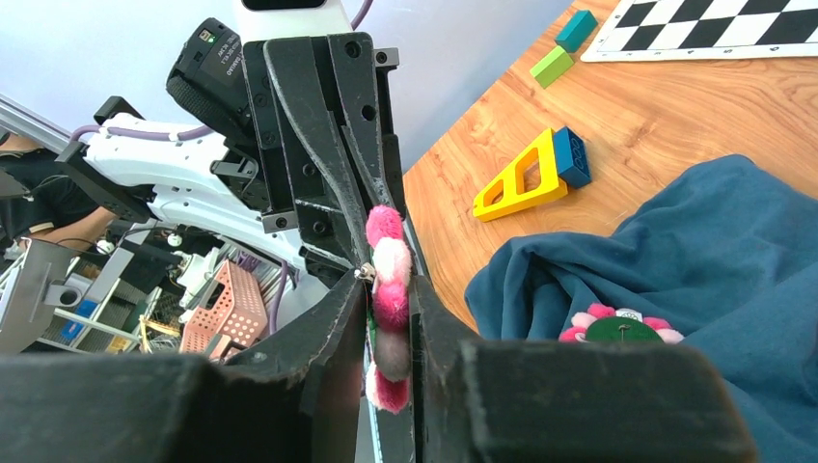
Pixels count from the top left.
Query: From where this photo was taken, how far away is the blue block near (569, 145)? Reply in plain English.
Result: That's 434mm.
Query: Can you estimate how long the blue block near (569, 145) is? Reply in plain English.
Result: around 69mm
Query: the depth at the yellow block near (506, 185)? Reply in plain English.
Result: The camera is 489mm from the yellow block near (506, 185).
